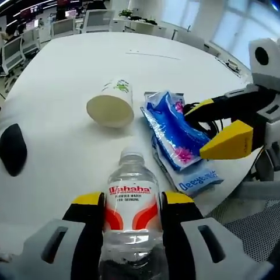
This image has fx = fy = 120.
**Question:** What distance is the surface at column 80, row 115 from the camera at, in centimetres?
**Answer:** Roughly 20.9 centimetres from the viewpoint.

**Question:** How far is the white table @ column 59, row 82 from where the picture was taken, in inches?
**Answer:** Maybe 9.8 inches.

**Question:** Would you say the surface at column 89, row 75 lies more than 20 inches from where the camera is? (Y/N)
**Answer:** N

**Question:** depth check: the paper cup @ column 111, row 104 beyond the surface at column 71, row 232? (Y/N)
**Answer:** Y

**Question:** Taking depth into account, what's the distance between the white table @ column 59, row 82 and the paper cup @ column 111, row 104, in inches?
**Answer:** It comes to 8.4 inches.

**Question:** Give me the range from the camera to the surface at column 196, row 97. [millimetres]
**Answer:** 331 millimetres.

